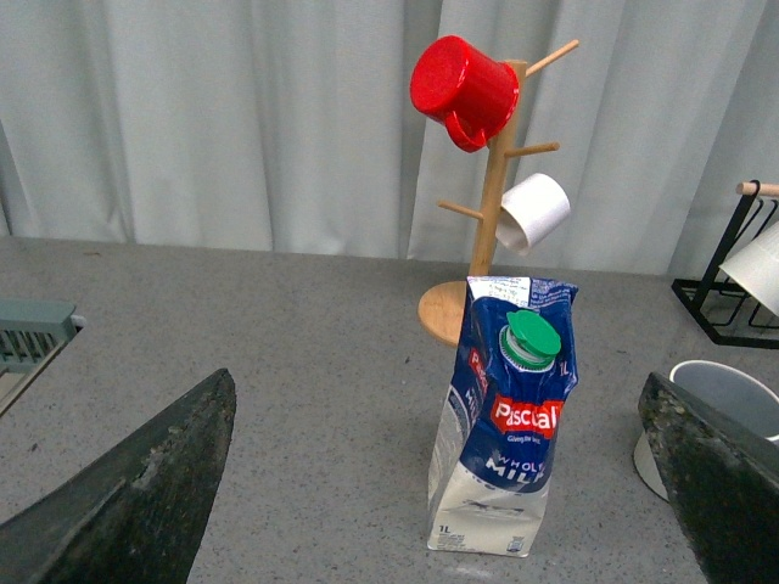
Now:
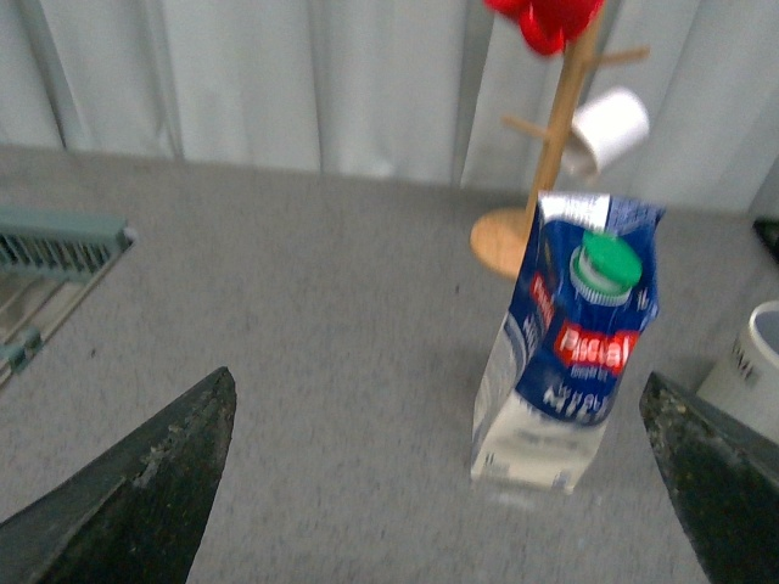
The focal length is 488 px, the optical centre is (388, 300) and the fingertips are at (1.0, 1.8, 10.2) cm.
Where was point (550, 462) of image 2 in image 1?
[502, 530]
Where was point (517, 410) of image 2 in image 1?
[464, 480]
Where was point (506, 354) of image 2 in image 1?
[453, 425]
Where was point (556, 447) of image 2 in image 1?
[505, 514]
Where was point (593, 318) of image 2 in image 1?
[523, 389]
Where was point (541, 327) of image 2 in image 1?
[479, 399]
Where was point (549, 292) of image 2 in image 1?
[483, 366]
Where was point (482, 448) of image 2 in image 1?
[436, 520]
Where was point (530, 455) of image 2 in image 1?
[482, 524]
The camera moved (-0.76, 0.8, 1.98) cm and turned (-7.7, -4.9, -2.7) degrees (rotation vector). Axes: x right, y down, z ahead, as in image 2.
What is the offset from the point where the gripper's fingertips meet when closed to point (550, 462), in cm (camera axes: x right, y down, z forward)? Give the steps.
Match in image 1: (502, 530)
Lens distortion: small
With the camera's turn undone = (502, 530) rotated by (7.7, 4.9, 2.7) degrees = (530, 464)
Parallax in x = 530 − 550 = -20 px
Pixels from centre = 530 − 388 = 142 px
Depth = (focal length × move right − pixels from centre × move ahead) / parallax = (488 × (-0.76) − 142 × 1.98) / (-20) = (-370.88 − 281.16) / (-20) = -652.04 / (-20) = 32.6 cm
Right of the camera ≈ 10.9 cm
Down from the camera ≈ 11.0 cm
Offset = (right, down, depth) − fingertips = (10.9, 11.0, 32.6) − (1.0, 1.8, 10.2) = (9.9, 9.2, 22.4) cm
Is that point where the fingertips would close? no
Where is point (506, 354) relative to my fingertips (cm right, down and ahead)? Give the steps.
Match in image 1: (453, 425)
Lens distortion: small
With the camera's turn undone = (453, 425) rotated by (7.7, 4.9, 2.7) degrees = (489, 362)
Parallax in x = 489 − 506 = -17 px
Pixels from centre = 489 − 388 = 101 px
Depth = (focal length × move right − pixels from centre × move ahead) / parallax = (488 × (-0.76) − 101 × 1.98) / (-17) = (-370.88 − 199.98) / (-17) = -570.86 / (-17) = 33.6 cm
Right of the camera = (x − centre x) × depth / focal length = (506 − 388) × 33.6 / 488 = 8.1 cm
Down from the camera = (y − centre y) × depth / focal length = (354 − 300) × 33.6 / 488 = 3.7 cm
Offset = (right, down, depth) − fingertips = (8.1, 3.7, 33.6) − (1.0, 1.8, 10.2) = (7.1, 1.9, 23.4) cm
Is that point where the fingertips would close? no
